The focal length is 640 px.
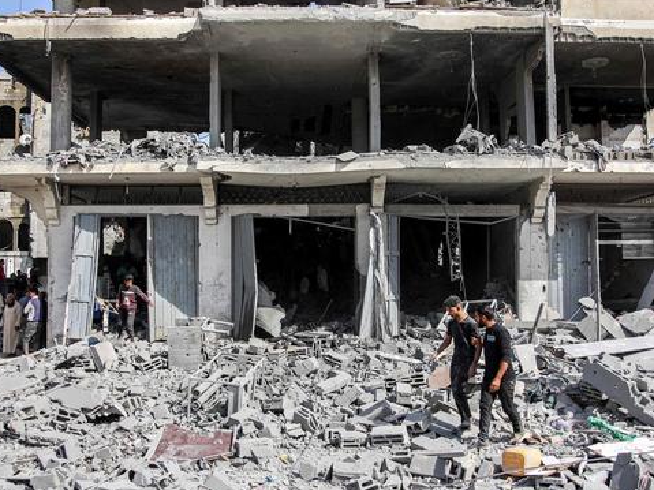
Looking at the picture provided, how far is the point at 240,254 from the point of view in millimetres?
12627

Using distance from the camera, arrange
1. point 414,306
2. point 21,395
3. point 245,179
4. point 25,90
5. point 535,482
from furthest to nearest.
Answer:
point 25,90
point 414,306
point 245,179
point 21,395
point 535,482

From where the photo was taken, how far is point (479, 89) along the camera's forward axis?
15.4 meters

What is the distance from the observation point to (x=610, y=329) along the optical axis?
36.8ft

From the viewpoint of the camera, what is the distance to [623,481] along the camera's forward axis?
603cm

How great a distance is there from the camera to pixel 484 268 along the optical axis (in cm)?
1566

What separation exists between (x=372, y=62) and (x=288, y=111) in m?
4.76

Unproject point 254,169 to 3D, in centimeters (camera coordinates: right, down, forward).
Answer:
(-135, -139, 1182)

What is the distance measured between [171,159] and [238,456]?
21.4 ft

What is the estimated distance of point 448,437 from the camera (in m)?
7.38

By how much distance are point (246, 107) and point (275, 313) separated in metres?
6.41

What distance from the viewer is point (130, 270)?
1379cm

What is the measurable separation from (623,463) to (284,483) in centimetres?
331

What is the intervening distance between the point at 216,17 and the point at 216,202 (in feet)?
11.4

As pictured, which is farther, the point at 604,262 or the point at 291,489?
the point at 604,262

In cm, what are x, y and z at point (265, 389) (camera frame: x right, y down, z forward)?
(-88, 208, 915)

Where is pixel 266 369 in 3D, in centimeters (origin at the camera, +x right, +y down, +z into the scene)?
(-94, 195, 999)

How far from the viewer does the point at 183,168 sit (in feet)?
38.9

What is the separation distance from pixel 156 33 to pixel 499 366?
899 cm

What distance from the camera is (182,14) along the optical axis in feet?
40.1

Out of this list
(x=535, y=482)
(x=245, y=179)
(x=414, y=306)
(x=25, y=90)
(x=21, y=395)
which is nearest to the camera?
(x=535, y=482)

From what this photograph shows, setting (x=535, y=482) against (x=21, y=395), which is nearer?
(x=535, y=482)

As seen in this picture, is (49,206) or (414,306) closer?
(49,206)
